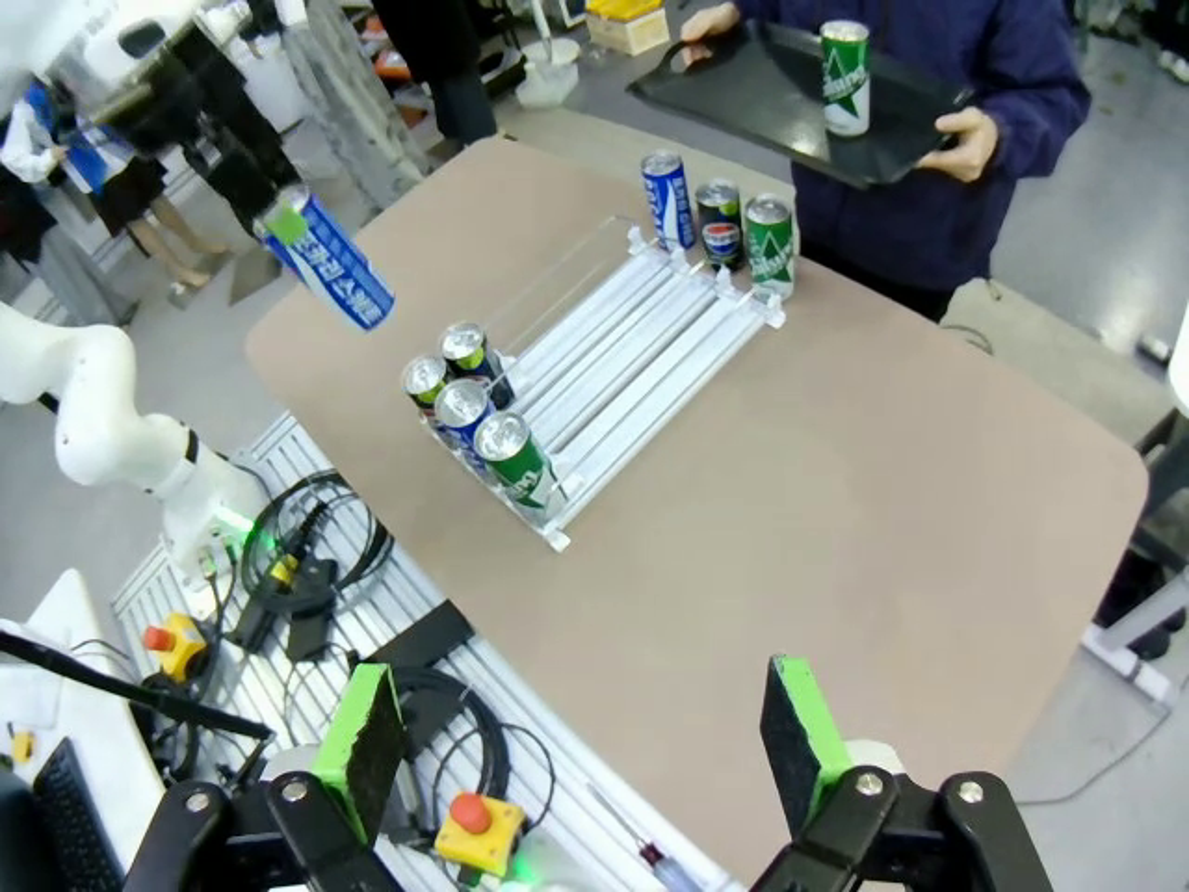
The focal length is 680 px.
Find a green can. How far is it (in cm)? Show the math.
Position in the image: (506, 445)
Opposite edges: (499, 476), (538, 448)
Size in pixels = sqrt((538 - 499)**2 + (476 - 448)**2) = 48 px
Actual size ~ 4.4 cm
Distance = focal length * actual size / size in pixels = 680 * 4.4 / 48 = 62.3 cm
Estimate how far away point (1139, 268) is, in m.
1.683
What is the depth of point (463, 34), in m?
2.153
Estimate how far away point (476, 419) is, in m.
0.634
